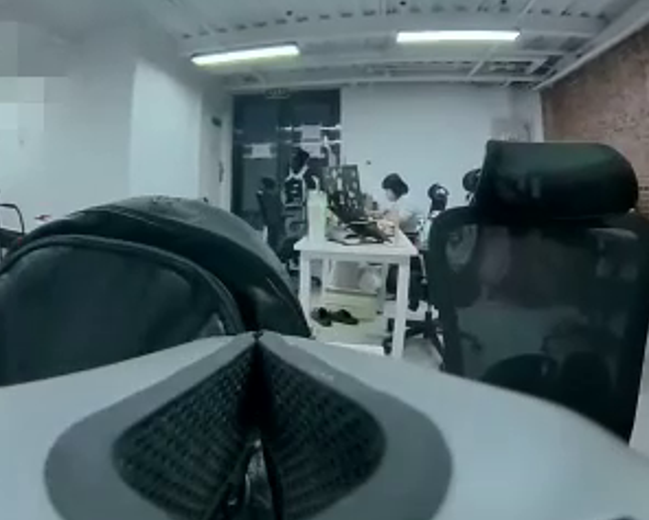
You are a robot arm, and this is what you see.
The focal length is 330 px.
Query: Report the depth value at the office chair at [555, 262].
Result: ~611mm
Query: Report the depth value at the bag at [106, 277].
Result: ~217mm
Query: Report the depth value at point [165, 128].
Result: ~3229mm
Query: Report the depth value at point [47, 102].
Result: ~2643mm
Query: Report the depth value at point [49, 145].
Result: ~2739mm
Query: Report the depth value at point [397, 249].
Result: ~1727mm
